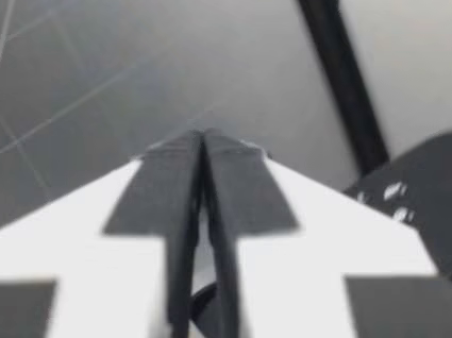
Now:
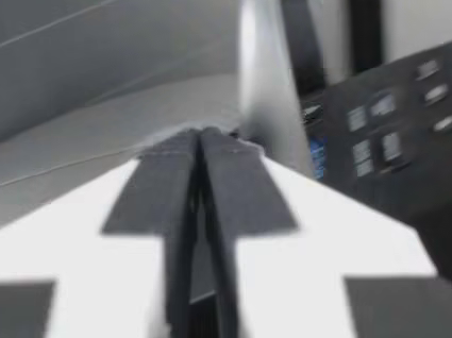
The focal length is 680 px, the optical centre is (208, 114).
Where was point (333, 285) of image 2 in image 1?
on the gripper
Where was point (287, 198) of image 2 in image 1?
on the gripper
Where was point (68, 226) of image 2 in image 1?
on the gripper
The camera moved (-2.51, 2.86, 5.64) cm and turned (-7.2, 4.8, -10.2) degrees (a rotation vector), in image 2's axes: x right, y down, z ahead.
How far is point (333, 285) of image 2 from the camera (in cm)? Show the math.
Match in image 1: it moves with the camera, so can't triangulate
Depth by eye ≈ 6.1 cm
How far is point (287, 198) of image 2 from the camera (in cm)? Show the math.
Match in image 1: it moves with the camera, so can't triangulate
Depth by eye ≈ 8.0 cm
